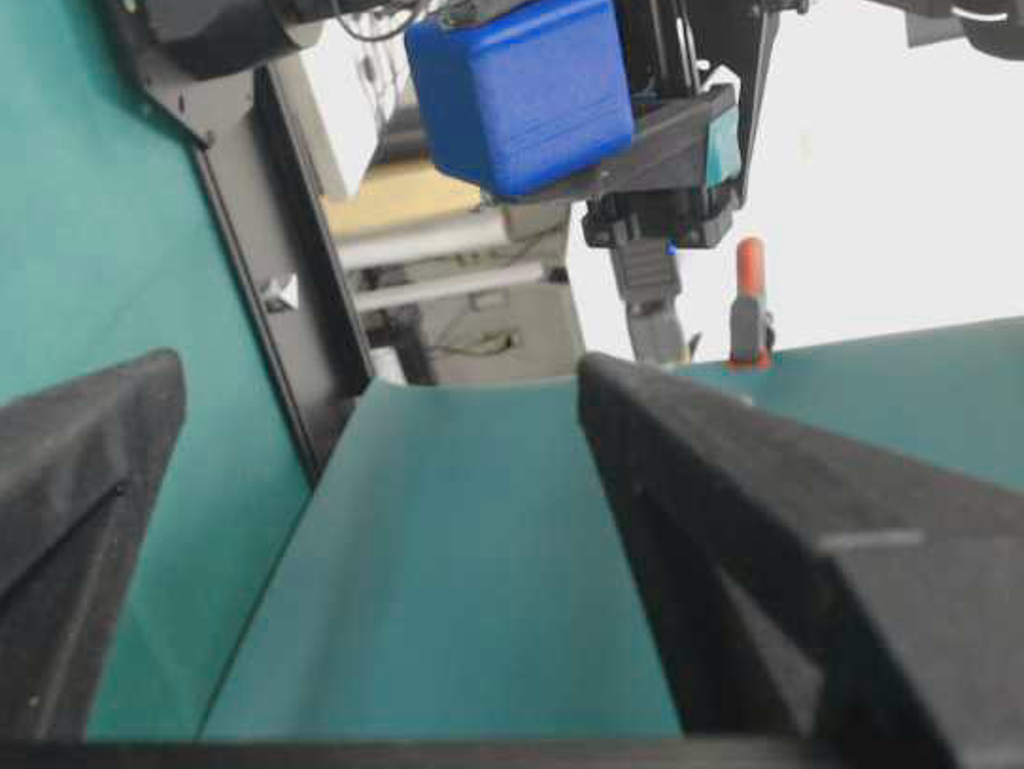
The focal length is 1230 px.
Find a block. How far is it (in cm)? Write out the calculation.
Location: (524, 87)
Edge pixels: (420, 120), (626, 75)
Apparent span = sqrt((626 - 420)^2 + (120 - 75)^2) = 211 px
Real span ≈ 5.2 cm
Depth = focal length * real span / apparent span = 1230 * 5.2 / 211 = 30.3 cm
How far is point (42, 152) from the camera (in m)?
0.611
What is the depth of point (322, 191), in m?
1.133
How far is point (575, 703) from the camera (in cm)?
65.0
